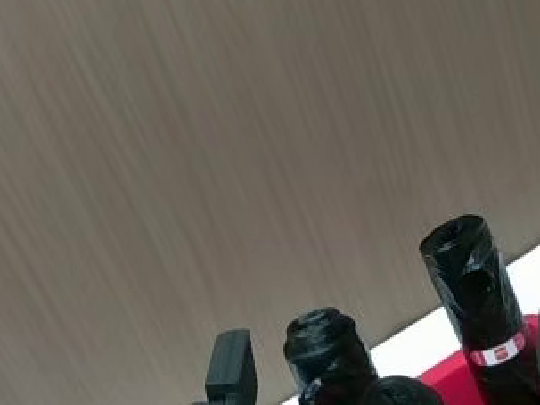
Q: depth of pixel (x=243, y=264)
(Unit: centimetres)
A: 57.4 centimeters
Q: Which lies at the greater depth: pixel (x=348, y=245) or pixel (x=510, y=368)?
A: Pixel (x=348, y=245)
Q: Pixel (x=218, y=380) or pixel (x=13, y=323), which one's closer?
A: Pixel (x=218, y=380)
Q: Could you estimate how far pixel (x=255, y=311) is from the camera? (Unit: centimetres)
A: 58.7 centimeters
Q: need distance pixel (x=13, y=323) to pixel (x=218, y=380)
(Unit: centimetres)
A: 39.6 centimeters
Q: For this image, determine the depth of pixel (x=482, y=104). (Unit: centimetres)
A: 61.2 centimeters
